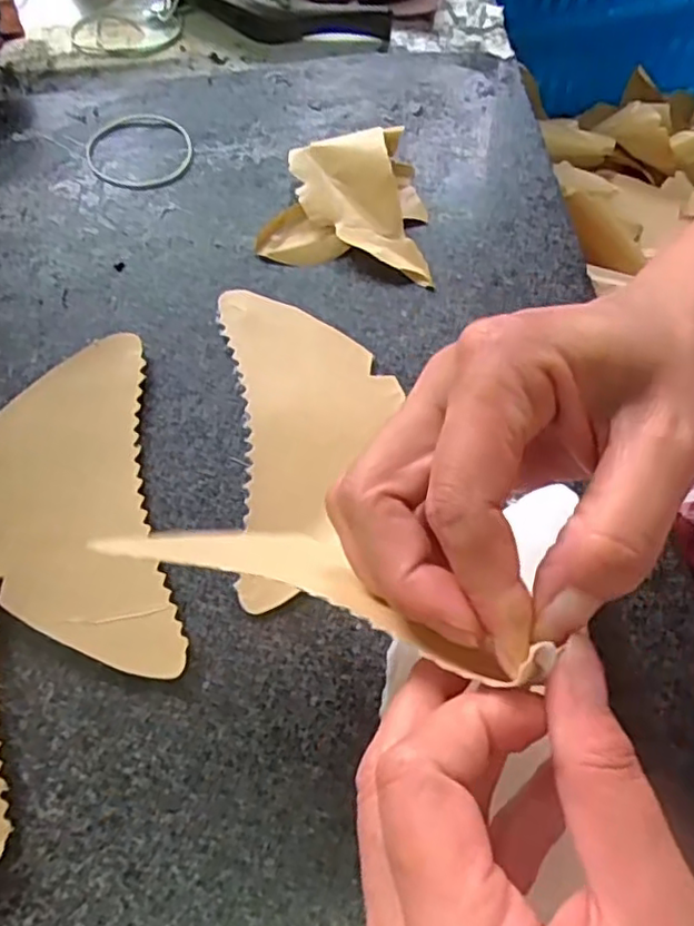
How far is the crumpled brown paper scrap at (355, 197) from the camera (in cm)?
35.8
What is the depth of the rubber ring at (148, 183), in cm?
37.7
